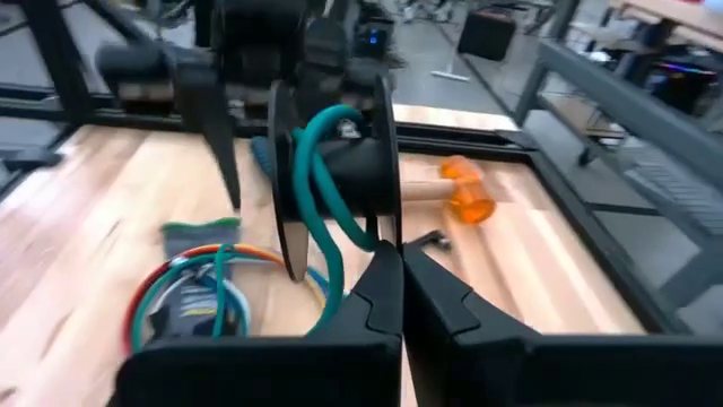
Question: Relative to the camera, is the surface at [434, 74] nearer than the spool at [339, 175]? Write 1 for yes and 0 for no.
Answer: 0

